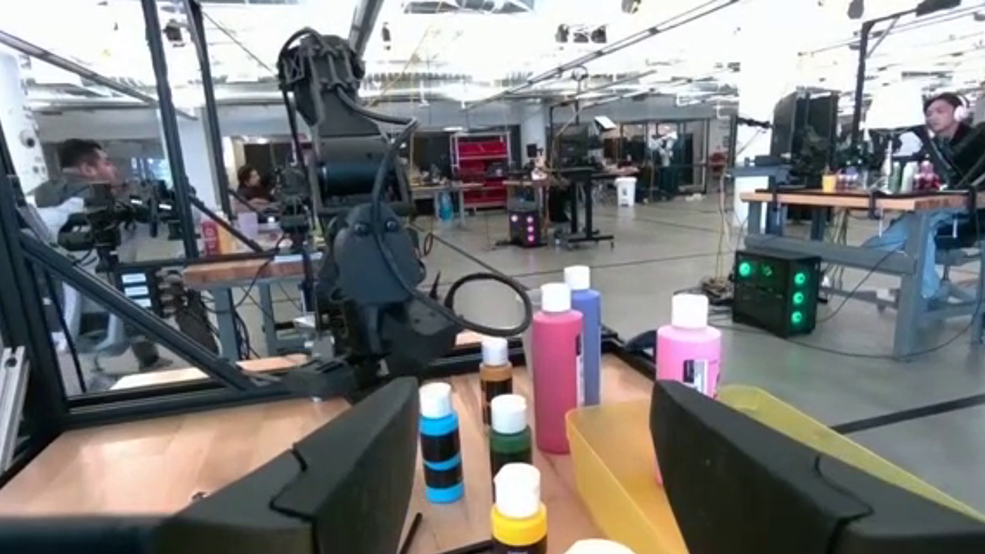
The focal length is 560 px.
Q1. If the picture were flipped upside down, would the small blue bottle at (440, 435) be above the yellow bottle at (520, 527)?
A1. no

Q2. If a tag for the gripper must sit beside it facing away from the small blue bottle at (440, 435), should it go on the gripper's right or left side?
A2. right

